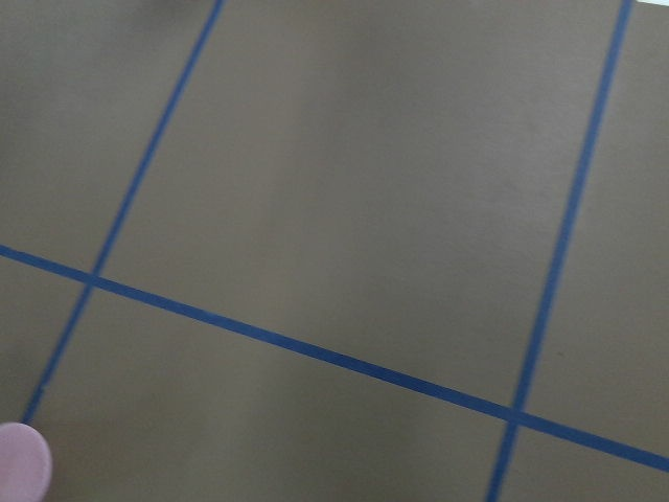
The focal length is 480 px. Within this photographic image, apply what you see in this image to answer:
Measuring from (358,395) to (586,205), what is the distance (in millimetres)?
251

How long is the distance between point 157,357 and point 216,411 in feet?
0.241

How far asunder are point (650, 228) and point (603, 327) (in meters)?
0.094

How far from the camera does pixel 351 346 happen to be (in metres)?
0.406

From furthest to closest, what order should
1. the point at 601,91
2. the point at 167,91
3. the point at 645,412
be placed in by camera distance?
the point at 167,91
the point at 601,91
the point at 645,412

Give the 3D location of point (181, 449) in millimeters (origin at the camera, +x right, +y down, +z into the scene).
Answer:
(-128, 167, 402)

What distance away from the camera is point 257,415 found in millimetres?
401

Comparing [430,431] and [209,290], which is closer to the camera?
[430,431]

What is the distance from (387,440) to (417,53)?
355 mm

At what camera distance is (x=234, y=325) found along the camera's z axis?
42.4 centimetres

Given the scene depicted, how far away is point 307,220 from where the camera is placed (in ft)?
1.445

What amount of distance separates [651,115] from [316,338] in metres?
0.352

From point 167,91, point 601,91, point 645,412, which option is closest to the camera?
point 645,412

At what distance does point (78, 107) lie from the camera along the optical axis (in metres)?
0.508

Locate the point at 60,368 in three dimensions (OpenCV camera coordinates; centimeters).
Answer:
(-24.8, 10.8, 43.5)

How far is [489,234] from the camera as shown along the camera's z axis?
414mm

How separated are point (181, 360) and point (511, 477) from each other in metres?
0.285

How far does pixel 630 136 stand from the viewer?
0.419m

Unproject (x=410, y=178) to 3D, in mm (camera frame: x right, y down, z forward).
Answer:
(68, -64, 437)

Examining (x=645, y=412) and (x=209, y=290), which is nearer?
(x=645, y=412)

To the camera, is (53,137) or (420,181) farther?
(53,137)

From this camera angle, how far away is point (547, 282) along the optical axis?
397mm

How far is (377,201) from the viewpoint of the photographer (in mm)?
436
